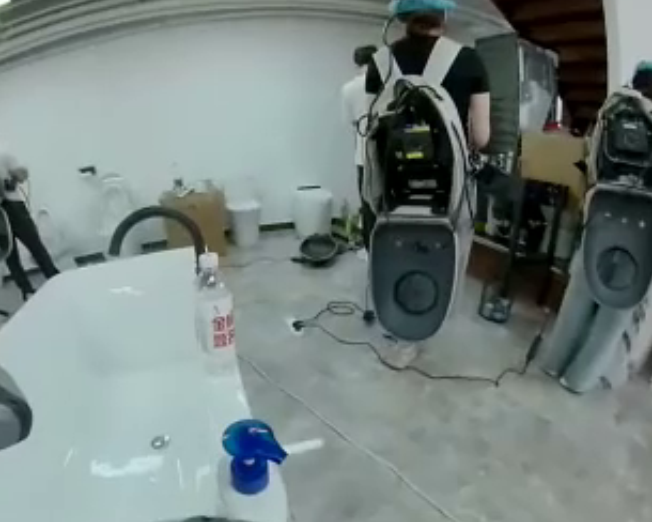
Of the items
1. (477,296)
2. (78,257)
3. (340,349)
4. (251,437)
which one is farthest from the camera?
(78,257)

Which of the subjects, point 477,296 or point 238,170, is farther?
point 238,170

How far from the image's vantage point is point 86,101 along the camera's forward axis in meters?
2.968

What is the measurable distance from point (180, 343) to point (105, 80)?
3441mm

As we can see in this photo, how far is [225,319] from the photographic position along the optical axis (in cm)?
52.3

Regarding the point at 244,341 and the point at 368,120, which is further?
the point at 244,341

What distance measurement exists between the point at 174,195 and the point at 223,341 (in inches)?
116.72

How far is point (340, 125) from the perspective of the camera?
4149 mm

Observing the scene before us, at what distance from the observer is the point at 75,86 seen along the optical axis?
2.882 metres

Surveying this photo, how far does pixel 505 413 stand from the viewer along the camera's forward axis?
129.2 centimetres

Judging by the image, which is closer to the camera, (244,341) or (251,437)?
(251,437)

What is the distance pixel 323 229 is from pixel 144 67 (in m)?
2.688

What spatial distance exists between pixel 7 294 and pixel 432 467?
159.13 inches

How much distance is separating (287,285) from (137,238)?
81.58 inches

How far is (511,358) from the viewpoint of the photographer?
1.696m

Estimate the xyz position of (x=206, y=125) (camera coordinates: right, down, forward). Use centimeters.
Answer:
(-124.0, -159.2, 356.3)

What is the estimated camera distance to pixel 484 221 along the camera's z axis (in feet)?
9.282

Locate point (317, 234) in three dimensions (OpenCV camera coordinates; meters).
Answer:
(-0.085, -0.278, 3.537)

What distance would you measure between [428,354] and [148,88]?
372.8 cm

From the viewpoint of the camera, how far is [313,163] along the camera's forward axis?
411.3 centimetres

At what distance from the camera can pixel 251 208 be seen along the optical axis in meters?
3.482

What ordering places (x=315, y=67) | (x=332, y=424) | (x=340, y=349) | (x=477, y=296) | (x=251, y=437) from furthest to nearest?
(x=315, y=67) → (x=477, y=296) → (x=340, y=349) → (x=332, y=424) → (x=251, y=437)

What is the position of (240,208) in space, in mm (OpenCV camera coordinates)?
(-870, -576, 3448)
